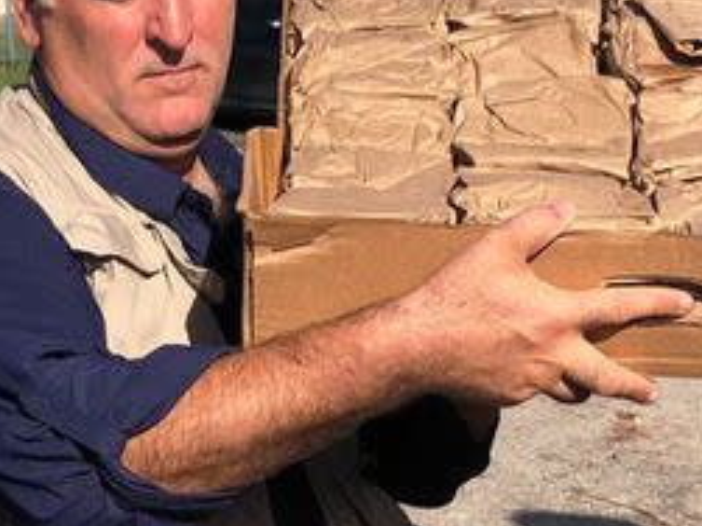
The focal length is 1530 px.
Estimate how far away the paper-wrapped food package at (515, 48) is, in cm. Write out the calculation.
Edge pixels: (462, 67), (593, 48)
Physical size ≈ 19.4 cm
Size in the image = √((593 - 462)² + (67 - 48)²) = 132 px
Distance from the camera = focal length · physical size / size in the image = 1530 · 19.4 / 132 = 224.9 cm
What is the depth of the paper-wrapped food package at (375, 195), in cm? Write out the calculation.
Edge pixels: (283, 182), (449, 190)
Physical size ≈ 21.3 cm
Size in the image = √((449 - 283)² + (190 - 182)²) = 166 px
Distance from the camera = focal length · physical size / size in the image = 1530 · 21.3 / 166 = 196.3 cm
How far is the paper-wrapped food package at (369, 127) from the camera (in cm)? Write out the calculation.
Edge pixels: (288, 121), (450, 125)
Physical size ≈ 22.3 cm
Size in the image = √((450 - 288)² + (125 - 121)²) = 162 px
Distance from the camera = focal length · physical size / size in the image = 1530 · 22.3 / 162 = 210.6 cm
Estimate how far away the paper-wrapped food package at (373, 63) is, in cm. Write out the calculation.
Edge pixels: (288, 70), (460, 74)
Physical size ≈ 24.7 cm
Size in the image = √((460 - 288)² + (74 - 70)²) = 172 px
Distance from the camera = focal length · physical size / size in the image = 1530 · 24.7 / 172 = 219.7 cm
